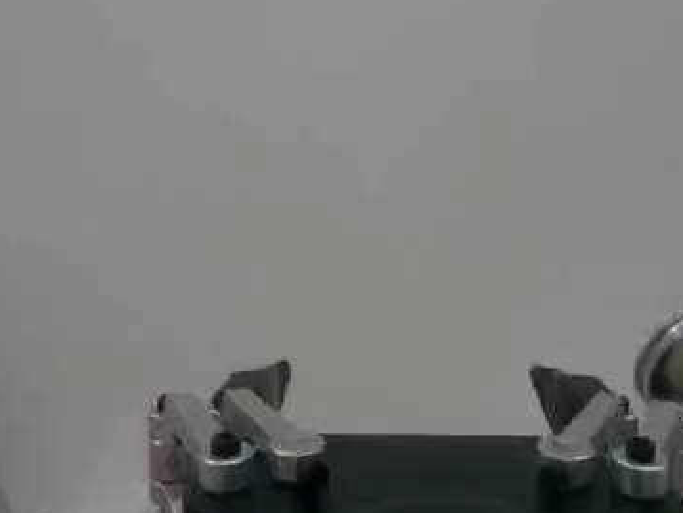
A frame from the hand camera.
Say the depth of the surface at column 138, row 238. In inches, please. 27.8 in.
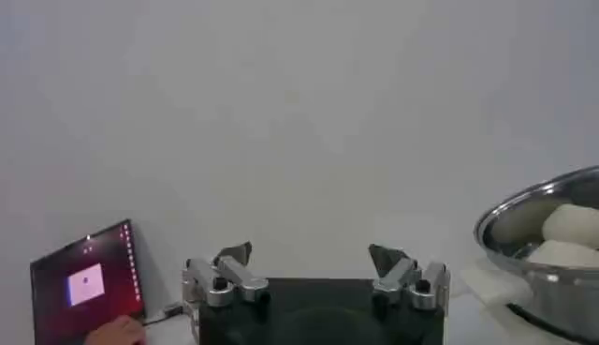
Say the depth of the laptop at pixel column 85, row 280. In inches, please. 31.5 in.
